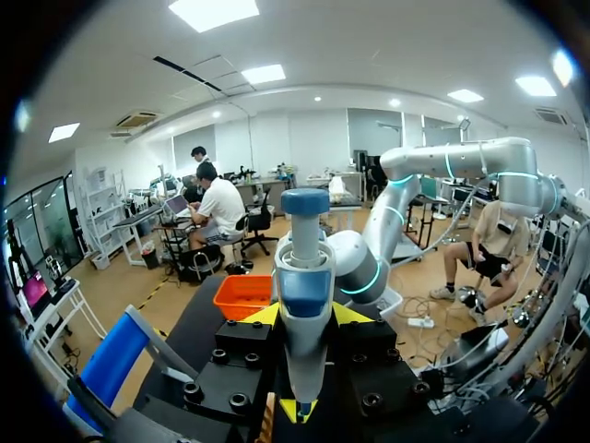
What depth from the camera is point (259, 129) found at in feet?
14.93

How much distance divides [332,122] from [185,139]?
441.5 centimetres

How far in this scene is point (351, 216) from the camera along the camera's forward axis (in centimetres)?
181.4

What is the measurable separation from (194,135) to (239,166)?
1.91 meters

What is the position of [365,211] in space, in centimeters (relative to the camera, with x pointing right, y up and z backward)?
(130.6, 40.9, -403.9)

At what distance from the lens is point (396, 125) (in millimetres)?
4572

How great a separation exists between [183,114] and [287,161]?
2.87 m

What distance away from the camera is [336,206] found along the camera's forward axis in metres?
1.76

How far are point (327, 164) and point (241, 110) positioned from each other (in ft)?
8.56

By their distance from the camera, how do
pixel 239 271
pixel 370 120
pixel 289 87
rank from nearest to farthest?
1. pixel 239 271
2. pixel 289 87
3. pixel 370 120

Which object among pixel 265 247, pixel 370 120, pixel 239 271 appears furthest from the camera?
pixel 370 120

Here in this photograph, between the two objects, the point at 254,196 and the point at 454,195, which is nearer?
the point at 454,195

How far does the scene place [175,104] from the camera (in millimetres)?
2498

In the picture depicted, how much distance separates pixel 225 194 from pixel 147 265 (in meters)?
1.84

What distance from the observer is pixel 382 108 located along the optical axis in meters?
4.14

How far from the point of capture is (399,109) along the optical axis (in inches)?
158.08

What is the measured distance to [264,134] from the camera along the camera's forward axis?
15.093 ft

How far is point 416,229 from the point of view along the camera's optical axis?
9.672 ft

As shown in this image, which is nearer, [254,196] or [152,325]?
[152,325]

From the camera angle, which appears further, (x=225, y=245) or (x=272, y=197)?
(x=272, y=197)

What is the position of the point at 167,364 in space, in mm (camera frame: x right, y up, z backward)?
(-389, -378, -354)

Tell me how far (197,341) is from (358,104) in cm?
524.0

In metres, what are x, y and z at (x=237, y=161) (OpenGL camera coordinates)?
(-1.865, 1.920, -4.995)
